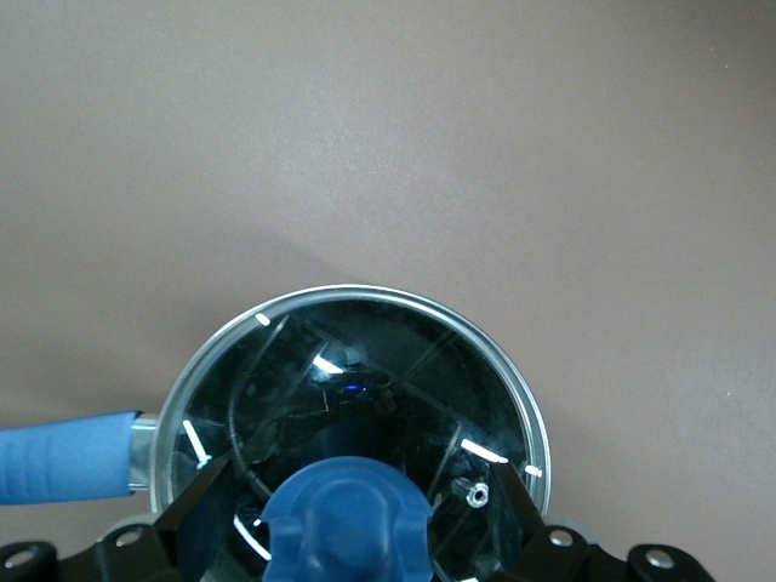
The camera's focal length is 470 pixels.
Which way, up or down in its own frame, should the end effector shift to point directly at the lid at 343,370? up
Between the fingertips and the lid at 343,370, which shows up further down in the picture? the fingertips
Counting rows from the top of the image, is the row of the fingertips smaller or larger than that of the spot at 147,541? smaller
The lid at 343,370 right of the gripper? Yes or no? no
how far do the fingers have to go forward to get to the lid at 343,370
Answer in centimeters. 4.8 cm
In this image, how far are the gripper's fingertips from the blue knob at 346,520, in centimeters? 1.6 cm
